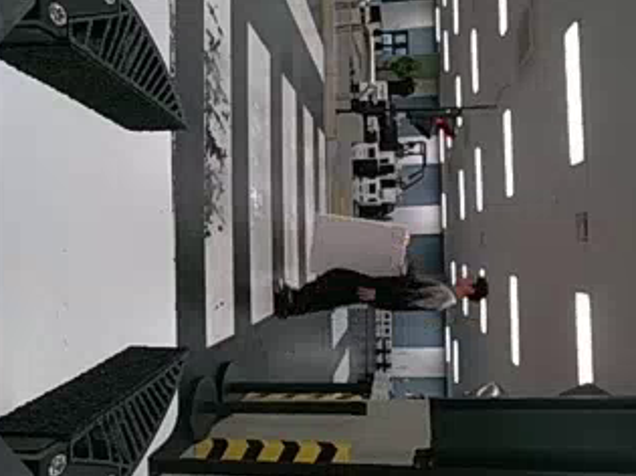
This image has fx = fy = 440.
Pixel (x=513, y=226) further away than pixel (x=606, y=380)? yep
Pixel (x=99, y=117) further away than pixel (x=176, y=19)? nope
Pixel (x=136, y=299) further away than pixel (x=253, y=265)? nope
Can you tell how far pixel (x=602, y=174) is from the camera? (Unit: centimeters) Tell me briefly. Pixel (x=602, y=174) is at a depth of 337 centimetres.
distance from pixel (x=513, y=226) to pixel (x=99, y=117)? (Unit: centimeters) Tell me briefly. The distance from pixel (x=513, y=226) to pixel (x=99, y=117) is 635 centimetres.
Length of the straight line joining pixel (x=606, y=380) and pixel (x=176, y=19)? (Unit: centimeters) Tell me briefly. The 3D distance between pixel (x=606, y=380) and pixel (x=176, y=19) comes to 391 centimetres.
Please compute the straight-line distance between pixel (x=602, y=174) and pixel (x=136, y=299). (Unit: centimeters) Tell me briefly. The 3D distance between pixel (x=602, y=174) and pixel (x=136, y=299) comes to 381 centimetres.
